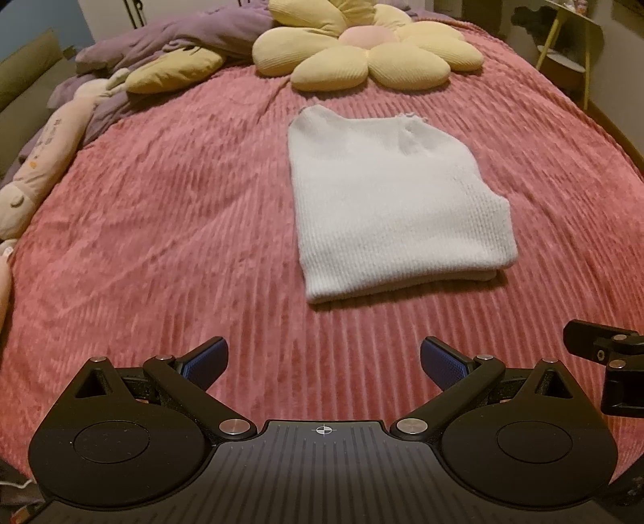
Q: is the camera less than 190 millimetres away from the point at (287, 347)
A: no
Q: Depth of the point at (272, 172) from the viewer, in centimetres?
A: Roughly 40.0 centimetres from the viewpoint.
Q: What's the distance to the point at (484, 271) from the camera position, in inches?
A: 10.1 inches.
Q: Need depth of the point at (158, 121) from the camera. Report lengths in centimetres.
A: Around 57.4 centimetres.
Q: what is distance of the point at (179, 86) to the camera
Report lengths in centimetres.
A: Around 63.3 centimetres.
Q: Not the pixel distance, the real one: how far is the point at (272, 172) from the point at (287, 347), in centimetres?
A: Roughly 24.6 centimetres in a straight line.
